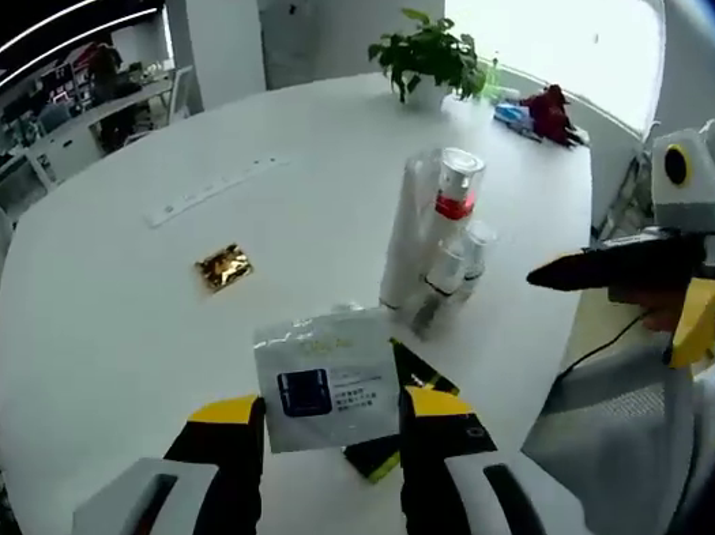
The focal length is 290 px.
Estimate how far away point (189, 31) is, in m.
1.72
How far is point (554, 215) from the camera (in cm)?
41.4
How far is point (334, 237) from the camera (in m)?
0.39
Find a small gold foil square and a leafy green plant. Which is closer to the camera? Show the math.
Small gold foil square: pixel (229, 264), depth ≈ 36.0 cm
Leafy green plant: pixel (441, 56), depth ≈ 63.1 cm
Compare the depths: 36.0 < 63.1
Closer to the camera: small gold foil square
